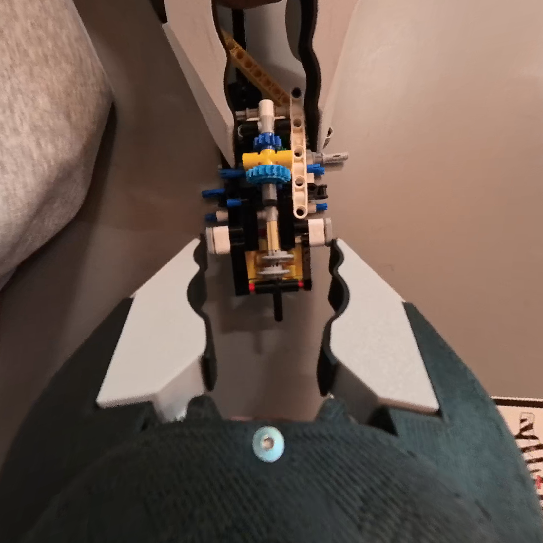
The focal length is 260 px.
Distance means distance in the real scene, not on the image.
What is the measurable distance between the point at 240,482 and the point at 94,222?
19.5 cm

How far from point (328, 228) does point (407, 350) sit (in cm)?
8.0

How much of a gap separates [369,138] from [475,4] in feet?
0.387

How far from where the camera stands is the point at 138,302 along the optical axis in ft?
0.290

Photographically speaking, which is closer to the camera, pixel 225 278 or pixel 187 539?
pixel 187 539

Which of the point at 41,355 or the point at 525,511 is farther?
the point at 41,355

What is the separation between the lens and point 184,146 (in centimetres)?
18.1

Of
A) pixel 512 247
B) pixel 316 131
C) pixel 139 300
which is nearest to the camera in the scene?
pixel 139 300

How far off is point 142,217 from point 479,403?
7.70 inches

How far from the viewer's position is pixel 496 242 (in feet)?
0.584

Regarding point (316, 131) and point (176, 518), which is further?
point (316, 131)

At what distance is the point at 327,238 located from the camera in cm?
14.0

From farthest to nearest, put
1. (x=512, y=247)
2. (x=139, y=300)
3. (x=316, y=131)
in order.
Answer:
1. (x=512, y=247)
2. (x=316, y=131)
3. (x=139, y=300)

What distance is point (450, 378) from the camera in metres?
0.067

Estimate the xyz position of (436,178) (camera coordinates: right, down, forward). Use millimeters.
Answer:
(112, -64, 178)

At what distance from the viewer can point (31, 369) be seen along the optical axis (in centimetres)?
18.5

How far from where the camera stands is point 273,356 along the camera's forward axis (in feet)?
0.598

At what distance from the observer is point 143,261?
183 mm

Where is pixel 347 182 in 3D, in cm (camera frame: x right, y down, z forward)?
(5.2, -6.2, 18.0)

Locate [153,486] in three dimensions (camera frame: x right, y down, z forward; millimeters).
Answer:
(-20, 36, 46)

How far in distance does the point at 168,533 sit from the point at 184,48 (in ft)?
0.486

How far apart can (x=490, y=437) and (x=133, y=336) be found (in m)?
0.089

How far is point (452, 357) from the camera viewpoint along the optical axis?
72mm
